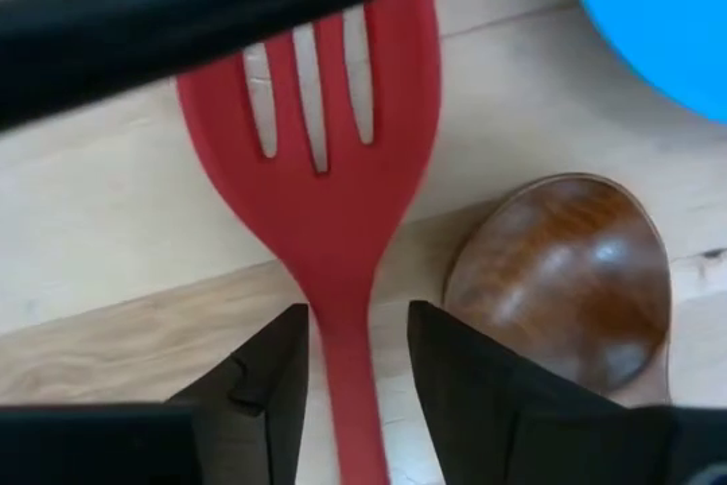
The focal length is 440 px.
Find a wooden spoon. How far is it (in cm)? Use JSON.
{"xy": [563, 275], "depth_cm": 11.1}
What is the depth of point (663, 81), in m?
0.093
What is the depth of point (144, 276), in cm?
12.3
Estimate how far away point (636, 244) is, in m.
0.109
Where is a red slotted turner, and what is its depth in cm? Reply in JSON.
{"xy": [321, 181], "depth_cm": 10.4}
